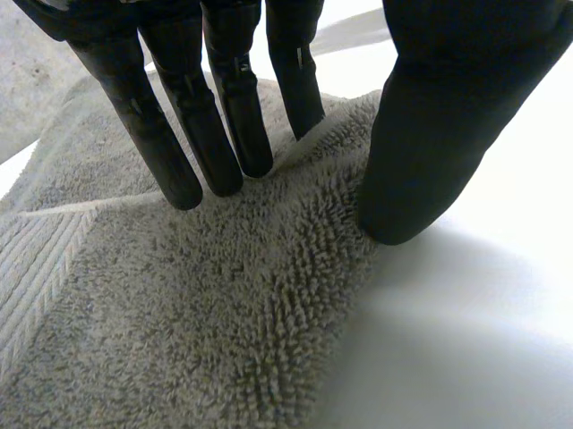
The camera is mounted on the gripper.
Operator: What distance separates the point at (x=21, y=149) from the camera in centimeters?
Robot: It's roughly 53.6 cm from the lens.
